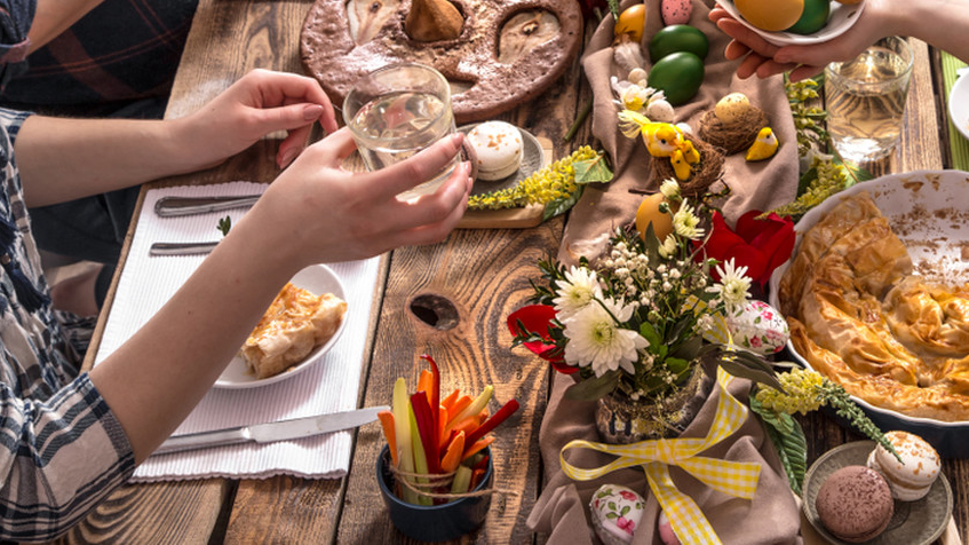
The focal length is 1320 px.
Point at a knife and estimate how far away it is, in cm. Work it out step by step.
Location: (270, 431)
Opposite edges: (152, 453), (388, 409)
Size in the image = √((388 - 152)² + (453 - 409)²) = 240 px
Actual size ≈ 20.6 cm
Distance = focal length × actual size / size in the image = 1320 × 20.6 / 240 = 113.3 cm
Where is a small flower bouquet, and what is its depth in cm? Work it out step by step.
Location: (641, 312)
Opposite edges: (515, 339), (748, 286)
Size in the image = √((748 - 515)² + (339 - 286)²) = 239 px
Actual size ≈ 17.9 cm
Distance = focal length × actual size / size in the image = 1320 × 17.9 / 239 = 98.9 cm
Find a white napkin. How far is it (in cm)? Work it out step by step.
Location: (247, 402)
Opposite edges: (142, 207), (330, 476)
Size in the image = √((330 - 142)² + (476 - 207)²) = 328 px
Actual size ≈ 29.3 cm
Distance = focal length × actual size / size in the image = 1320 × 29.3 / 328 = 117.9 cm
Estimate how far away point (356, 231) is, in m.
1.079
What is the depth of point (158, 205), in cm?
134.7
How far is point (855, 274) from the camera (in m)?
1.212
